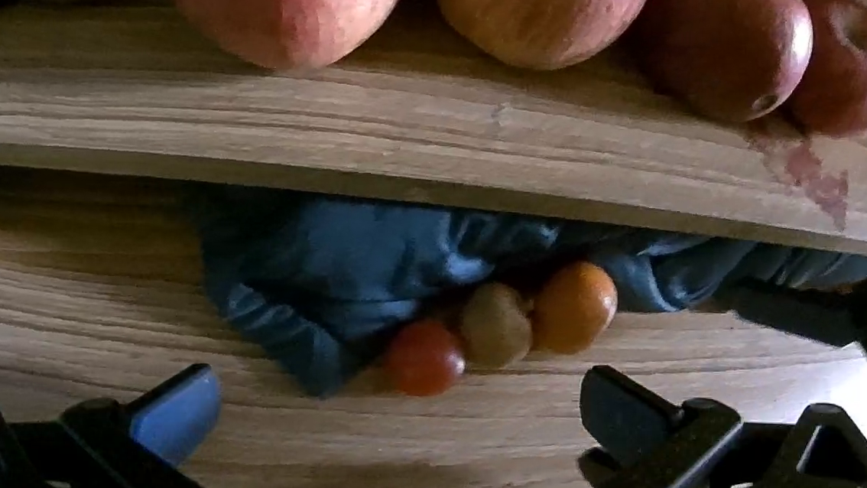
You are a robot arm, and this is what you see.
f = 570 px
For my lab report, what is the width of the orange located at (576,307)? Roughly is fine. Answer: 0.03m
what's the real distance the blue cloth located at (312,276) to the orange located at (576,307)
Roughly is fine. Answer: 0.09m
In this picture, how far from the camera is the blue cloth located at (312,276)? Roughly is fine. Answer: 0.16m
